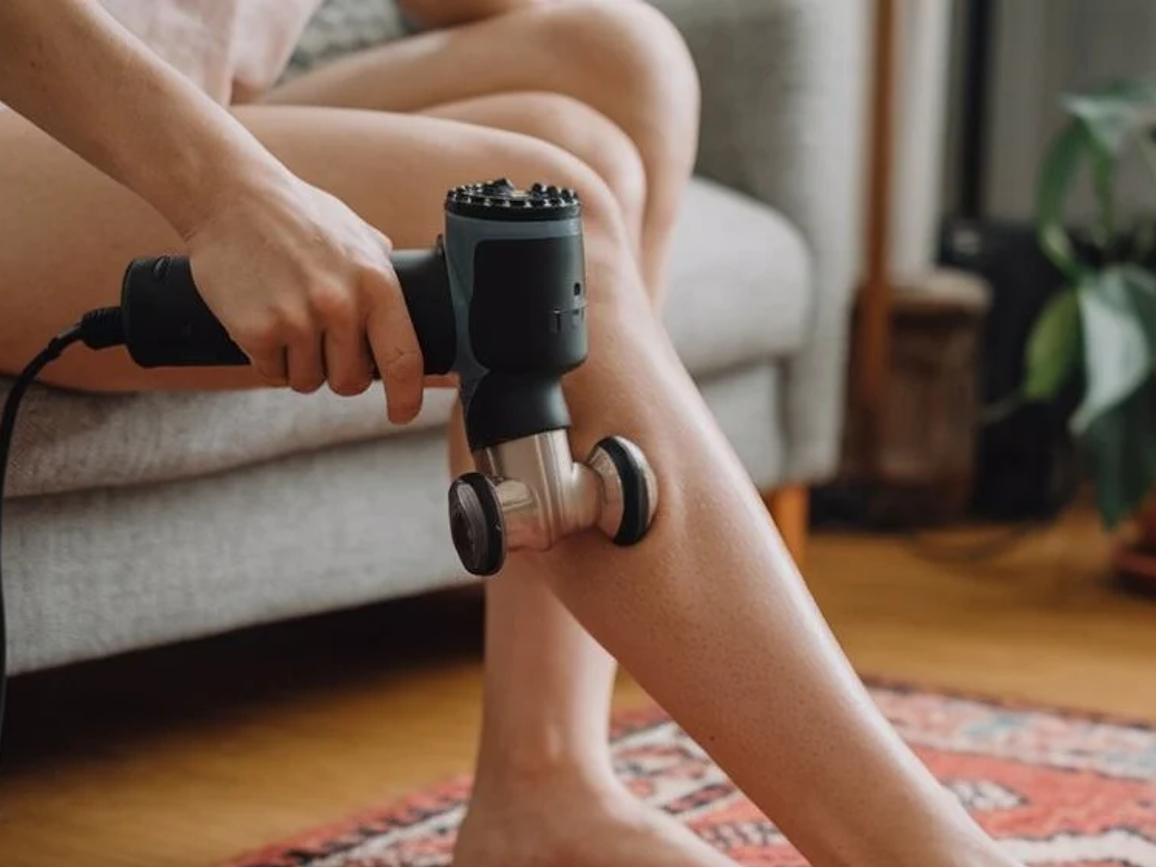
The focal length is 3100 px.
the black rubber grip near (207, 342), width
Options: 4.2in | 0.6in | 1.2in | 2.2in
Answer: 2.2in
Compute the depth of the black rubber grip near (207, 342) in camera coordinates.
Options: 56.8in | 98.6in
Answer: 56.8in
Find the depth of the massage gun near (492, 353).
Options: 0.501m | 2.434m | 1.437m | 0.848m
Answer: 1.437m
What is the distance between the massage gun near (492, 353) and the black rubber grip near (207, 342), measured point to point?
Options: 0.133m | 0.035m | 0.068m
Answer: 0.133m
